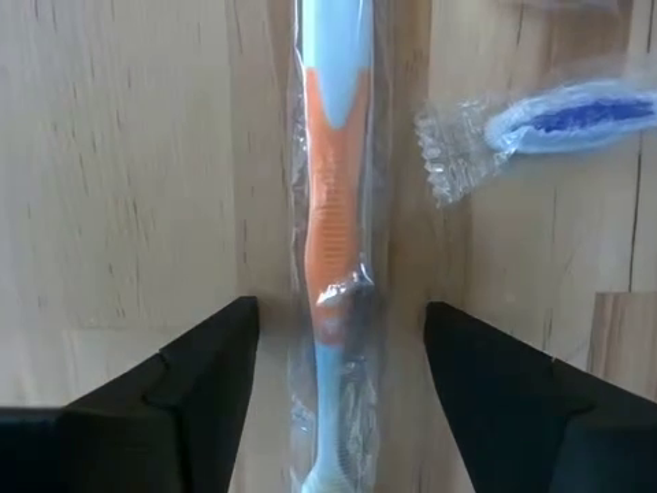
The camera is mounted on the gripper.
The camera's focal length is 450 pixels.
> Current distance from fingertips to the toothbrush near <333, 73> (centimeters)? Digits only.
5.9
